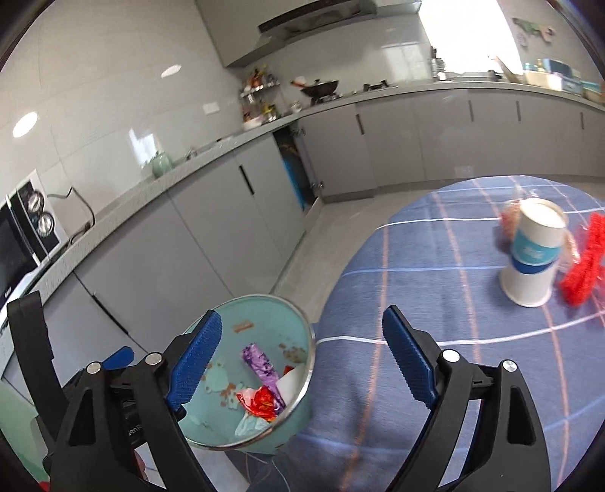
In this photo, of the point at (474, 164) and the point at (311, 415), the more distant one is the point at (474, 164).
In this photo, of the point at (128, 133) and the point at (361, 86), the more distant one is the point at (361, 86).
In this photo, of the point at (332, 439) and the point at (359, 208), the more distant one is the point at (359, 208).
In this image, the depth of the point at (394, 433) is roughly 11.1 centimetres.
The distance of the point at (332, 439) from the point at (359, 208) is about 165.1 centimetres.
The vector from the point at (311, 415) to the point at (128, 133) has a length of 146.6 centimetres.
